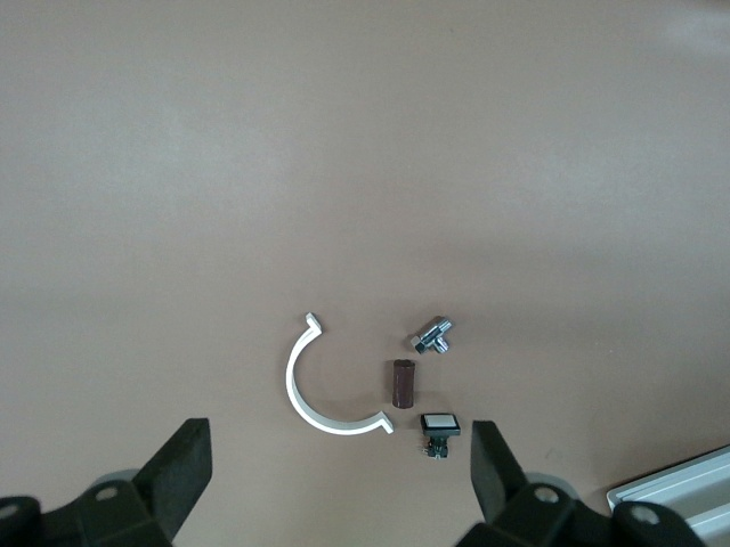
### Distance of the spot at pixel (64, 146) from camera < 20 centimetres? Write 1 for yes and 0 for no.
0

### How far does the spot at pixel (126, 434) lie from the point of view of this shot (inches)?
The spot at pixel (126, 434) sits about 24.1 inches away.

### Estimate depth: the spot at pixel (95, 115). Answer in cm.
It's roughly 54.1 centimetres from the lens.

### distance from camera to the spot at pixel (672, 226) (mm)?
Around 606 millimetres.

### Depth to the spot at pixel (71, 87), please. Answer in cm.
53.4 centimetres from the camera.

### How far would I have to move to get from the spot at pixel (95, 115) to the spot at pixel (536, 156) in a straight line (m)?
0.562 metres or so.

